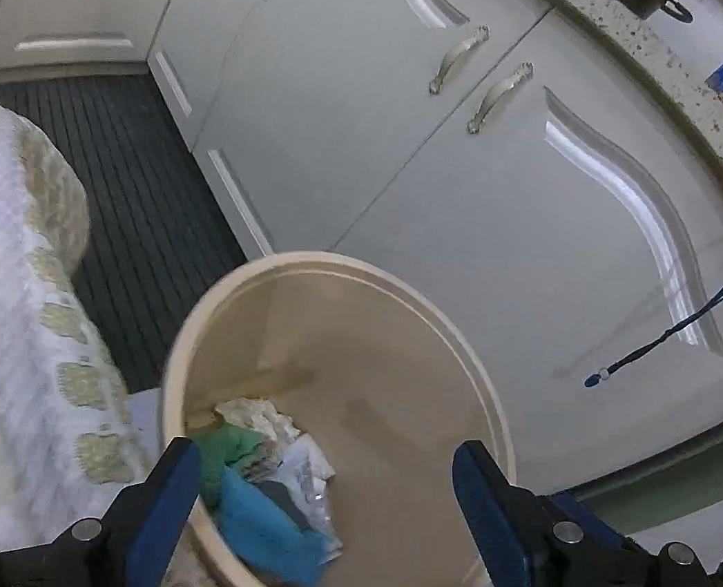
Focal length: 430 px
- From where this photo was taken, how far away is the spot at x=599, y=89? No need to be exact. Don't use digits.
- thirteen inches
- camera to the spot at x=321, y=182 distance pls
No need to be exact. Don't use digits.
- twenty-five inches
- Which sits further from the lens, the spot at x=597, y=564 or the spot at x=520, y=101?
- the spot at x=520, y=101
